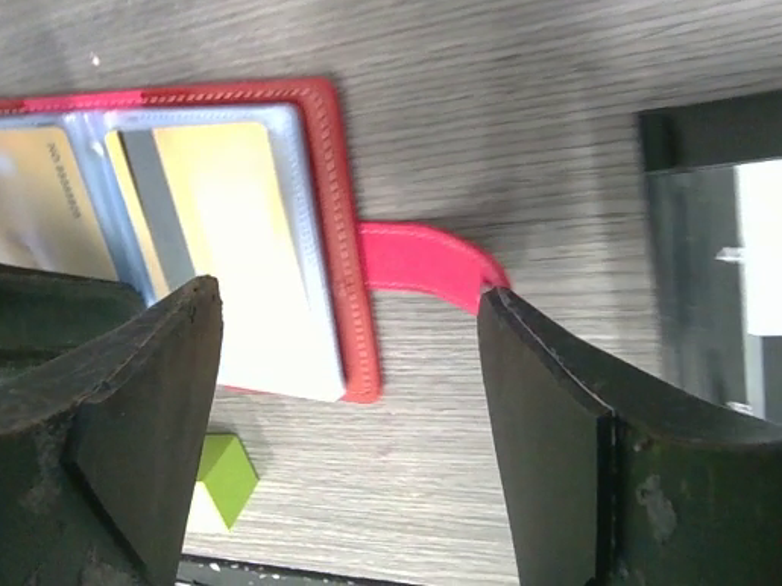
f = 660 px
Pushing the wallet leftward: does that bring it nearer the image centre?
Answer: no
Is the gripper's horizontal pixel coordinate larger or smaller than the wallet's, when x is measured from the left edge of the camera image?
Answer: larger
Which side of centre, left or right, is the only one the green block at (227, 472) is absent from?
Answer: right
